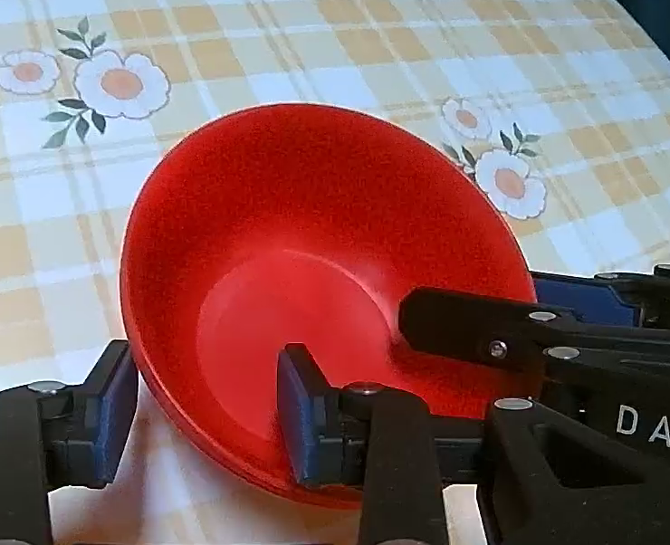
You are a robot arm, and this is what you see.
1. Report the depth value at the red bowl located at (306, 235). Tell me briefly.
The camera is separated from the red bowl located at (306, 235) by 22.3 centimeters.
2. Report the depth value at point (230, 442). Tell me briefly.
The camera is separated from point (230, 442) by 17.6 centimeters.
3. Report the depth value at point (634, 409). Tell me briefly.
The camera is separated from point (634, 409) by 12.7 centimeters.
4. Report the depth value at point (599, 304). Tell me briefly.
The camera is separated from point (599, 304) by 19.8 centimeters.
5. Report the depth value at point (558, 339). Tell me briefly.
The camera is separated from point (558, 339) by 16.1 centimeters.
6. Report the depth value at point (534, 80). Tell me briefly.
The camera is separated from point (534, 80) by 36.8 centimeters.
7. Depth to point (245, 44), please. Tell me briefly.
The distance from the camera to point (245, 44) is 30.1 centimeters.
8. What's the depth of point (167, 428) in this frame? Tell me briefly.
From the viewpoint of this photo, point (167, 428) is 20.0 centimeters away.
